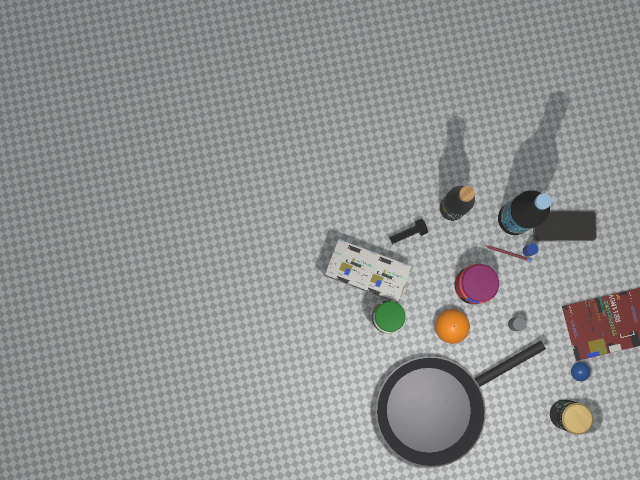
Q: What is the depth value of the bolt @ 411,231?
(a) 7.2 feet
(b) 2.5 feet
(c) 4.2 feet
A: a
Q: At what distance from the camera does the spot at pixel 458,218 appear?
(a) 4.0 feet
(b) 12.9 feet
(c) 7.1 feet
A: c
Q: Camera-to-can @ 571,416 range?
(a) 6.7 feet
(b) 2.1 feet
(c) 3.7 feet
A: a
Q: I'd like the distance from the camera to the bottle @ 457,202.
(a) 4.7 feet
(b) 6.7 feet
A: b
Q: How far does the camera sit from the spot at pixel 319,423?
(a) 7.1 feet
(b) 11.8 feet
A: a
